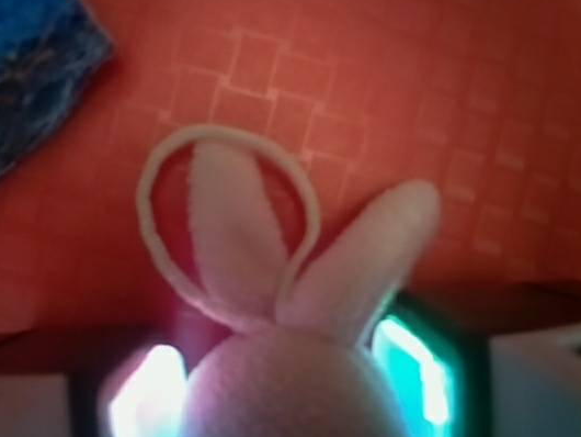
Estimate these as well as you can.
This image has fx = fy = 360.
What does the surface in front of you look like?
Red with a woven-looking pattern
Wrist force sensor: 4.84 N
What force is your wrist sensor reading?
My wrist sensor is reading 4.84 N.
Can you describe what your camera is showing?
A plush toy with two long ears and a looped cord is close to my camera, over a red patterned surface, with bright light on either side and a dark blue item in the upper left corner.
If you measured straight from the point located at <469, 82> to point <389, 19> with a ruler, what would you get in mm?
23 millimetres
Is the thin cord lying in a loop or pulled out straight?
In a loop
